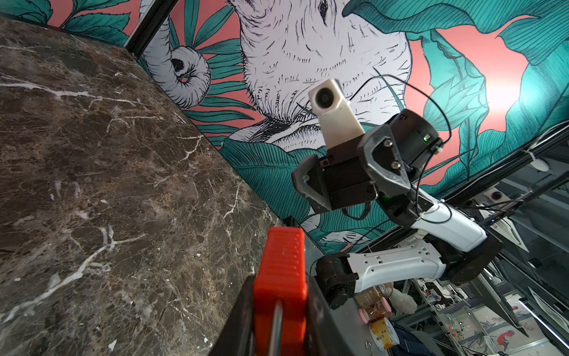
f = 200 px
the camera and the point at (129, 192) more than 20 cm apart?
Yep

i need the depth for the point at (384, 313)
Approximately 69.7 cm

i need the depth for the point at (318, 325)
Approximately 6.4 cm

